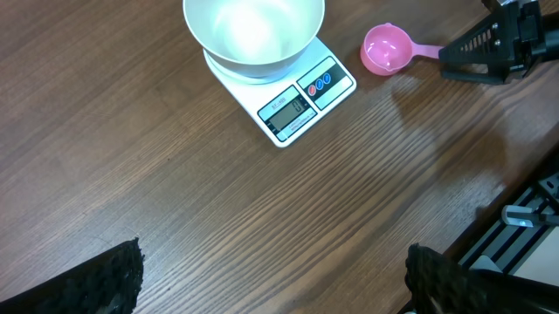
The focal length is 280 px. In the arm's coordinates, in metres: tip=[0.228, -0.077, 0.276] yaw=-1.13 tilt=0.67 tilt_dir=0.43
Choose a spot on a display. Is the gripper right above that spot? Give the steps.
Display: at (292, 110)
Spot straight below the gripper: (276, 229)
Gap right in the image ≈ 0.019 m
Gap up in the image ≈ 0.162 m
Image right, in the arm's axes = (cos(yaw), sin(yaw)) = (cos(-1.13), sin(-1.13)) = (0.427, -0.904)
Image up, in the arm's axes = (-sin(yaw), cos(yaw)) = (0.904, 0.427)
Move = gap right × image right + gap up × image up = 0.019 × (0.427, -0.904) + 0.162 × (0.904, 0.427) = (0.155, 0.052) m
Goal = tip + move = (0.228, -0.077) + (0.155, 0.052) = (0.383, -0.025) m
Length of the move = √(0.155² + 0.052²) = 0.163 m
Lined up (within 0.02 m)? 0.163 ≥ 0.02, so no
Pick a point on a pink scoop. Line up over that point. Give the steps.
Pink scoop: at (389, 49)
Spot straight below the gripper: (276, 229)
Gap right in the image ≈ 0.163 m
Gap up in the image ≈ 0.263 m
Image right, in the arm's axes = (cos(yaw), sin(yaw)) = (cos(-1.13), sin(-1.13)) = (0.427, -0.904)
Image up, in the arm's axes = (-sin(yaw), cos(yaw)) = (0.904, 0.427)
Move = gap right × image right + gap up × image up = 0.163 × (0.427, -0.904) + 0.263 × (0.904, 0.427) = (0.307, -0.035) m
Goal = tip + move = (0.228, -0.077) + (0.307, -0.035) = (0.535, -0.112) m
Length of the move = √(0.307² + (-0.035)²) = 0.309 m
Already lined up (within 0.02 m)? 0.309 ≥ 0.02, so no
